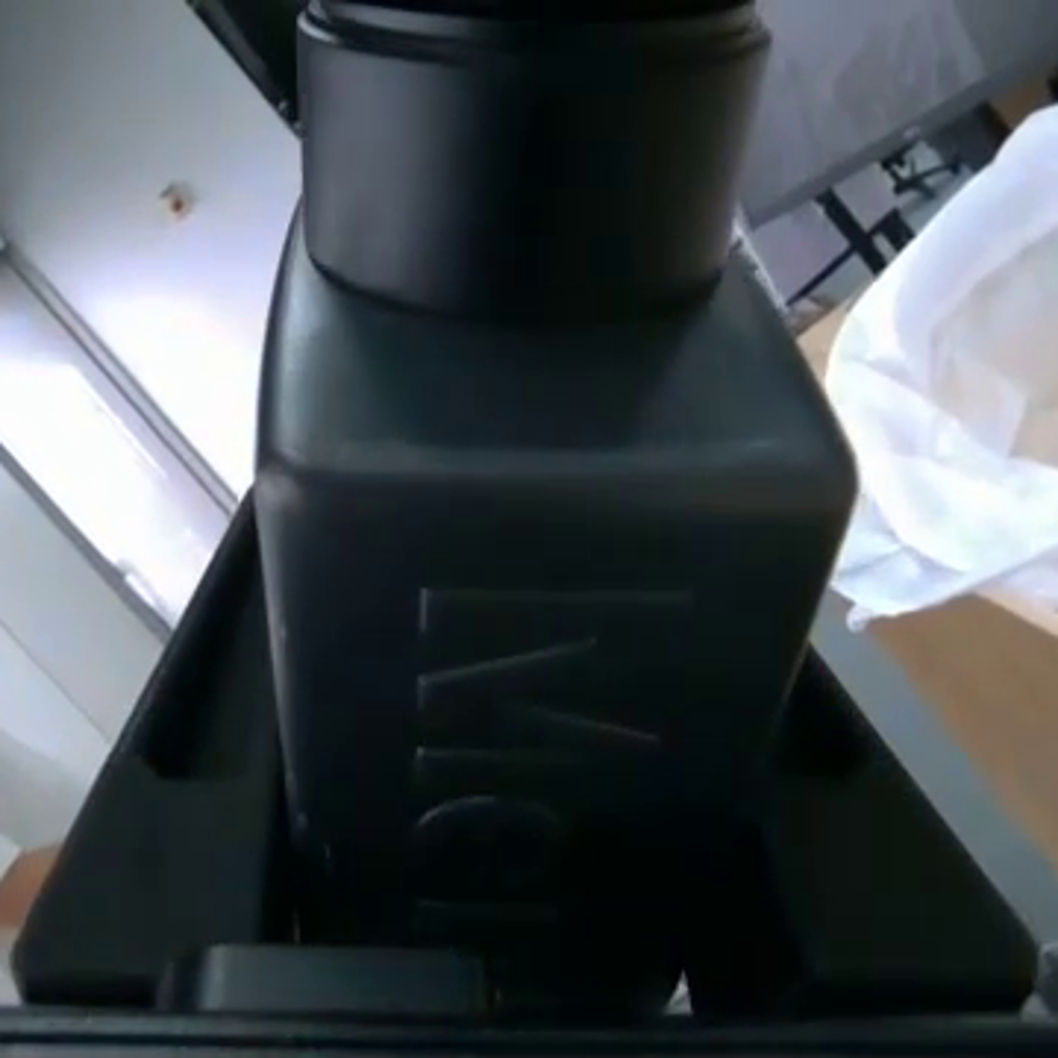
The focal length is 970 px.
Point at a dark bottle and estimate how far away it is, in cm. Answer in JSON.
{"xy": [556, 489], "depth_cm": 5.6}
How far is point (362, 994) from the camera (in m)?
0.06
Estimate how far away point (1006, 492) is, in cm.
38.4
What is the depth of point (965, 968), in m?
0.07
